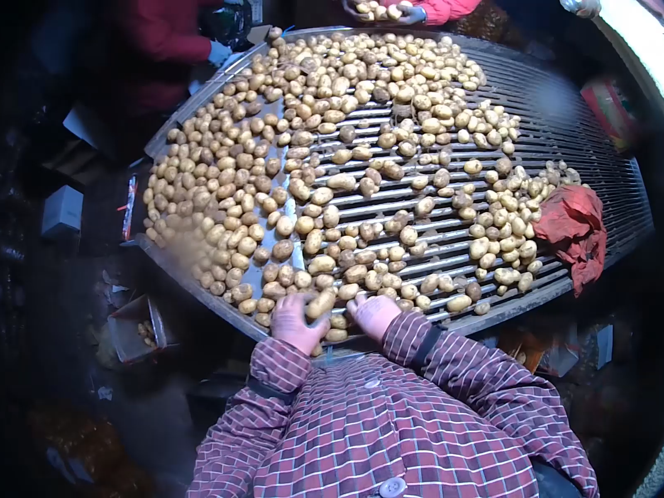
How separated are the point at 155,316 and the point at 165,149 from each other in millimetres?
543

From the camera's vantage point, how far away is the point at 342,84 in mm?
596

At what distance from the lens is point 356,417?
0.679 ft

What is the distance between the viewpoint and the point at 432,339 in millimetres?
385

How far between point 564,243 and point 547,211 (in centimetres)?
12.5

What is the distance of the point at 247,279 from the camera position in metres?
0.56

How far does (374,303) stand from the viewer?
46.7 centimetres

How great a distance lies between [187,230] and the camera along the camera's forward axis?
0.56m

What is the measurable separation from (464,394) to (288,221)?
18.79 inches

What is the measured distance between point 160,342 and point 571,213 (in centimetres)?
136.7

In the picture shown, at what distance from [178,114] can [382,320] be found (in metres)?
0.78

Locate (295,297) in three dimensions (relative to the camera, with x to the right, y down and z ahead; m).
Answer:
(-0.065, 0.083, 0.436)

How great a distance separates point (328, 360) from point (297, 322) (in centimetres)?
15.4

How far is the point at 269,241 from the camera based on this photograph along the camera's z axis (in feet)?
1.90

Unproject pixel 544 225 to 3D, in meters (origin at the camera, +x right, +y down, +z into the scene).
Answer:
(0.573, -0.062, 0.514)

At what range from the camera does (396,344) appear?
39.5 cm

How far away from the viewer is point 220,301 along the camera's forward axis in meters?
0.52

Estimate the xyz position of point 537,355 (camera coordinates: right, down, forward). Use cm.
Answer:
(83.9, 46.0, 73.8)
